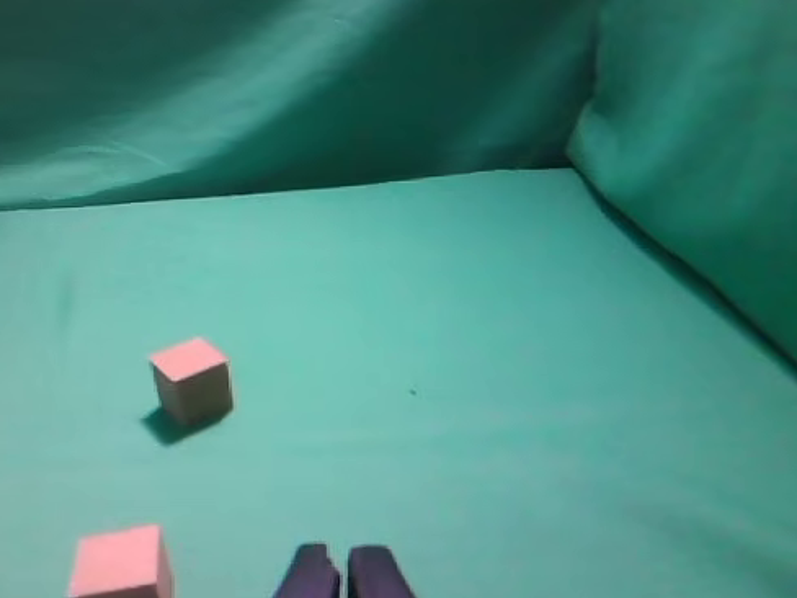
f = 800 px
Measured across, the block at (193, 379) comes to 3.8 cm.
The camera depth at the block at (193, 379) is 39.9 cm.
